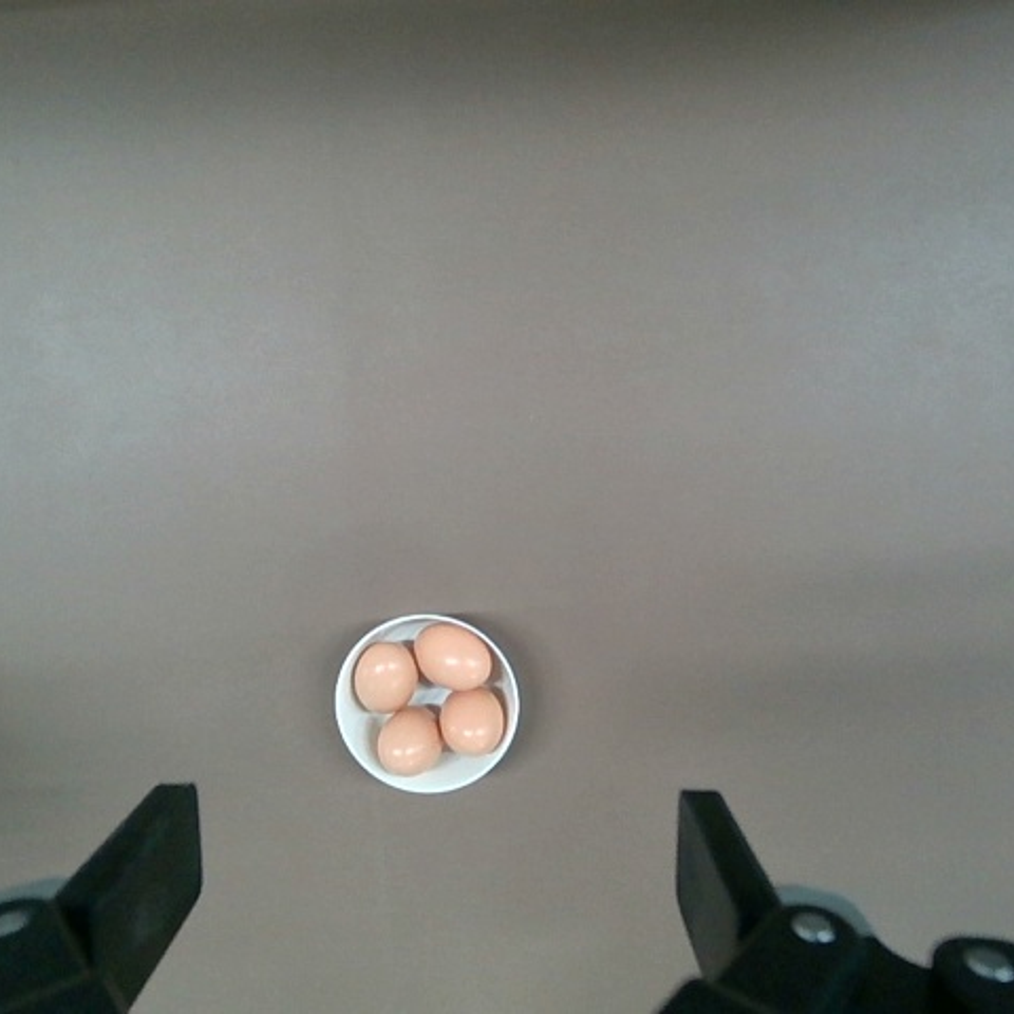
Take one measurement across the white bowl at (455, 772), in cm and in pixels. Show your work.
Real span: about 12.0 cm
Edges: (336, 704), (518, 704)
Span in the image = 518 - 336 = 182 px
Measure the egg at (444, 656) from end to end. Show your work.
Real span: about 4.7 cm
Edges: (417, 656), (489, 656)
Span in the image = 489 - 417 = 72 px
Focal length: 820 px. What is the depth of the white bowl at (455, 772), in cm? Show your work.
Distance = focal length * real span / span in the image = 820 * 12.0 / 182 = 54.1 cm
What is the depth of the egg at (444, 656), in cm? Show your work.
Distance = focal length * real span / span in the image = 820 * 4.7 / 72 = 53.5 cm
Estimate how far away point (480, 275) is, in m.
0.544
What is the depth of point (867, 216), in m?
0.534
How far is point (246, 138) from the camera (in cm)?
53.8
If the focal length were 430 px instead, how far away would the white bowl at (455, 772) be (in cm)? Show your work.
Distance = focal length * real span / span in the image = 430 * 12.0 / 182 = 28.4 cm
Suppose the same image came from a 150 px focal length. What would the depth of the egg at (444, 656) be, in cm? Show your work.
Distance = focal length * real span / span in the image = 150 * 4.7 / 72 = 9.8 cm
